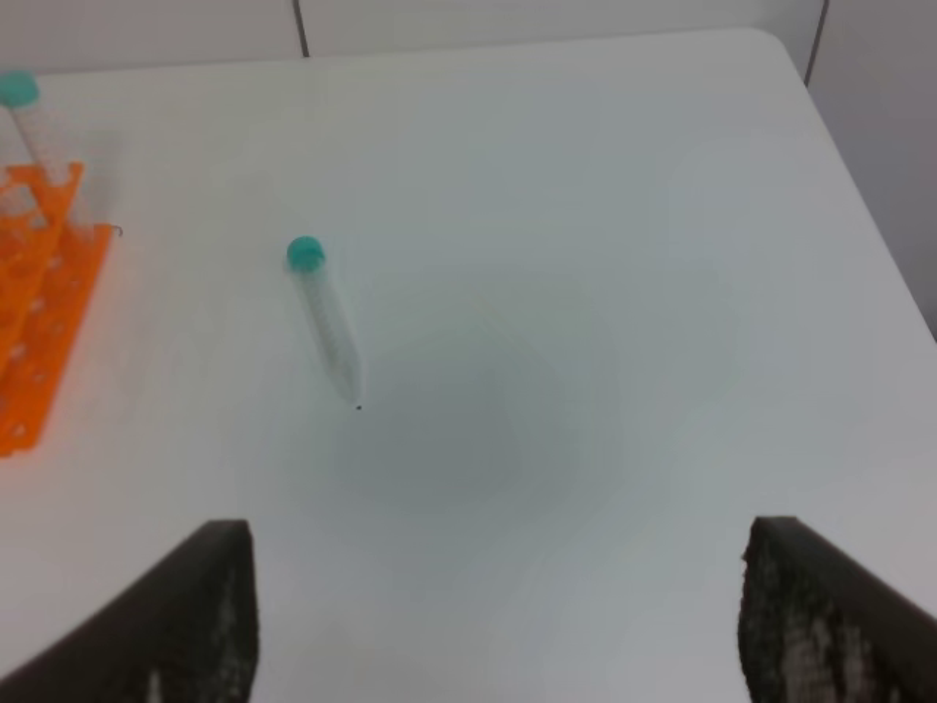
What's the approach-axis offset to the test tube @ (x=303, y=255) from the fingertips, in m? approx. 0.423 metres
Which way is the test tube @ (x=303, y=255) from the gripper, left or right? left
